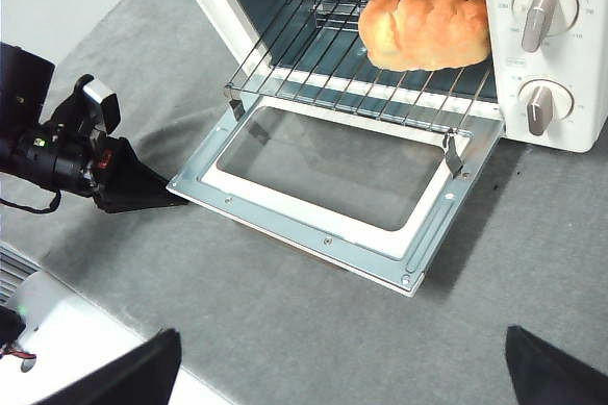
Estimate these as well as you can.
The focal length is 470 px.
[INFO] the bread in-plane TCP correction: 6 cm to the right, 8 cm up.
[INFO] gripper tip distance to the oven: 25 cm.
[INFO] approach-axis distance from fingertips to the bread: 27 cm.
